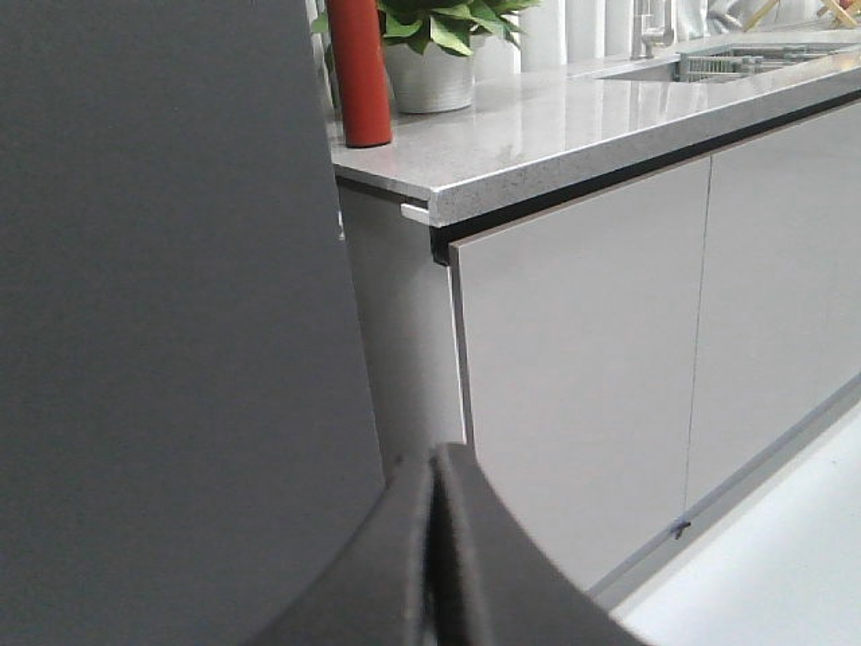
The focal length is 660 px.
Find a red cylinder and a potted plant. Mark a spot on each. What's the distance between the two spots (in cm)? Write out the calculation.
Red cylinder: pixel (357, 69), depth ≈ 85.0 cm
Potted plant: pixel (431, 41), depth ≈ 103.5 cm
Offset in the image plane ≈ 14.5 cm
Depth offset = 103.5 - 85.0 = 18.5 cm
Total distance = √(offset in the image plane² + depth offset²) = √(14.5² + 18.5²) = 23.5 cm
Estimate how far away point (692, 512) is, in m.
1.30
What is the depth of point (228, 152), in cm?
48.5
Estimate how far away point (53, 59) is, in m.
0.39
